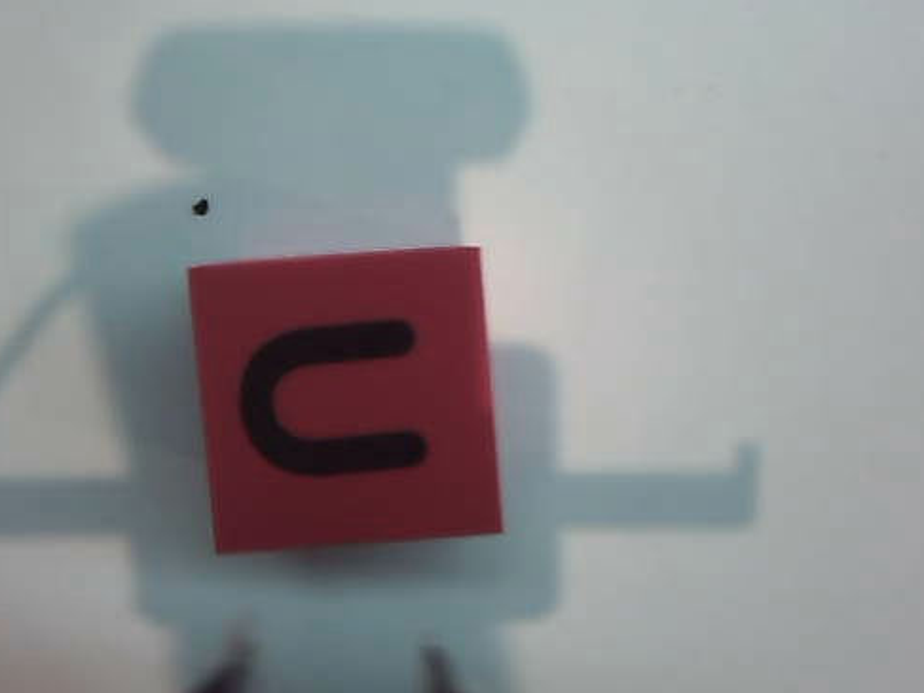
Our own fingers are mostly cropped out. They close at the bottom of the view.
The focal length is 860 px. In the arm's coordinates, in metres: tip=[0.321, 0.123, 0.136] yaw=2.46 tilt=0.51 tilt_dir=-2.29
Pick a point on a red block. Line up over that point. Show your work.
Red block: at (342, 363)
Going straight down, the gripper lands at: (360, 529)
Error right in the picture ≈ -0.003 m
Error up in the picture ≈ 0.029 m
Picture right, in the arm's axes = (cos(yaw), sin(yaw)) = (cos(2.46), sin(2.46)) = (-0.777, 0.630)
Picture up, in the arm's axes = (-sin(yaw), cos(yaw)) = (-0.630, -0.777)
Move = error right × picture right + error up × picture up = -0.003 × (-0.777, 0.630) + 0.029 × (-0.630, -0.777) = (-0.016, -0.024) m
Goal = tip + move = (0.321, 0.123) + (-0.016, -0.024) = (0.305, 0.099) m
Distance to move = √((-0.016)² + (-0.024)²) = 0.029 m
Lined up to begin with (within 0.02 m)? 0.029 ≥ 0.02, so no
